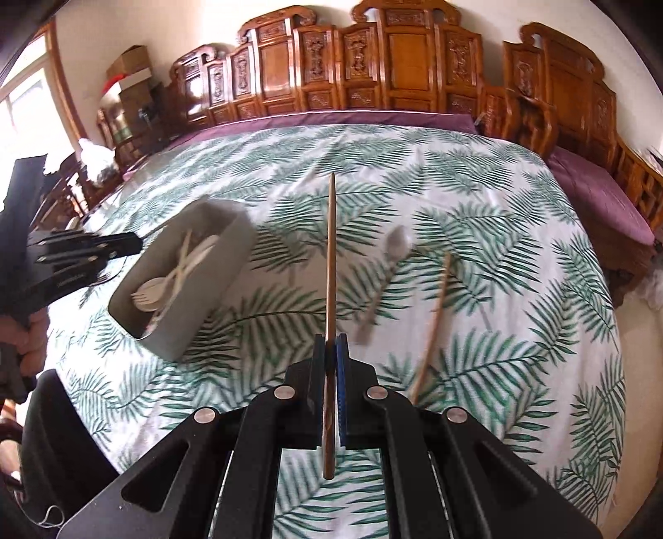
At what distance from the camera does the grey bin at (194, 287) appear?
About 0.232 m

At what distance from the camera does the metal spoon at (385, 273) appear?
About 0.262 m

At what distance from the camera does point (175, 140) appear?
About 1.382 m

At what distance from the camera does point (325, 343) appear?
About 0.115 m

At what distance from the camera does point (517, 366) appear?
About 0.174 m

At what distance from the camera does point (537, 223) appear?
About 0.276 m

